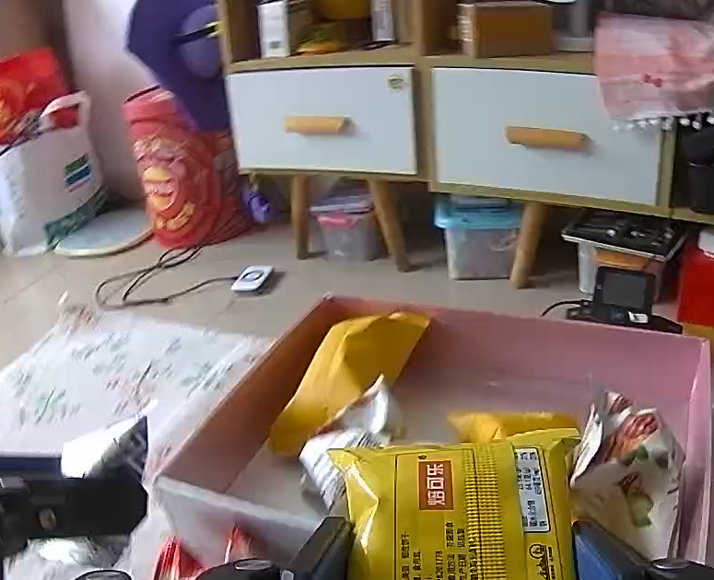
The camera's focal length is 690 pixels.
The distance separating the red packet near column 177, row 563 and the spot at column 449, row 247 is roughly 98 cm.
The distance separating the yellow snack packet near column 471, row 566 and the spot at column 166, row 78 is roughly 133 cm.
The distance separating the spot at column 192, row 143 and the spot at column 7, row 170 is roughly 54 cm.
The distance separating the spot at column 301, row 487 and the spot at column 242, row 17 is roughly 106 cm.
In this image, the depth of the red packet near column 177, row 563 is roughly 30 cm.
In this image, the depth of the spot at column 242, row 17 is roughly 120 cm.
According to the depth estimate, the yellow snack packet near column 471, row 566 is 11 cm from the camera.
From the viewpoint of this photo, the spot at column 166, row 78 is 129 cm away.
